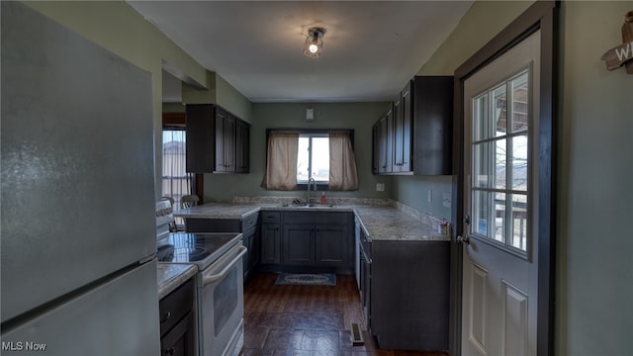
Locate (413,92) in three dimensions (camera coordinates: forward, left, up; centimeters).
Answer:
(220, -72, 63)

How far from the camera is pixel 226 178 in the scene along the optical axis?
4.68 m

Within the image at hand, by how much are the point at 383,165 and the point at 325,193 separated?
1.34 metres

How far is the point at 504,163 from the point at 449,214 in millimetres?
839

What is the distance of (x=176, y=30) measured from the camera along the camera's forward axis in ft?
7.68

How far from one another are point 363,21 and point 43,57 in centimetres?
203

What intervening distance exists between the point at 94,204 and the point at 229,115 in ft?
11.0

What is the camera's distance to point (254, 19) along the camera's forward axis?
214cm

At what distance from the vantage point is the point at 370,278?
230 cm

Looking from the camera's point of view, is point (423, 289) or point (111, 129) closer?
point (111, 129)

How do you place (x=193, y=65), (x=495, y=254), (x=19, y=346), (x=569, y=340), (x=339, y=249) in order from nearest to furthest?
(x=19, y=346) < (x=569, y=340) < (x=495, y=254) < (x=193, y=65) < (x=339, y=249)

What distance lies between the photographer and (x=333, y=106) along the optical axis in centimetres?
470

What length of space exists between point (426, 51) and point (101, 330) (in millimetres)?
2954

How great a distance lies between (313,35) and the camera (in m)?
2.30

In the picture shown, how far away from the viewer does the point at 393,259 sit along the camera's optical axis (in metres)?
2.21

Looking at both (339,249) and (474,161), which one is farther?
(339,249)

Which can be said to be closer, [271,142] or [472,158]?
[472,158]

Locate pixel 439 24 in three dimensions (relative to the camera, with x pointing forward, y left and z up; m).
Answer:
(2.18, -0.91, 1.13)

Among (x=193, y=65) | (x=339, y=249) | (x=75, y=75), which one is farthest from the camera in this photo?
(x=339, y=249)

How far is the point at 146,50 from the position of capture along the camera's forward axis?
2.20m

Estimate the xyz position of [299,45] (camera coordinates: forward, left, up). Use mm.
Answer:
(2607, 152, 1162)

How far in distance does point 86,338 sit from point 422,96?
7.17 ft

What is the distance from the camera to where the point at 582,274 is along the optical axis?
1002 millimetres
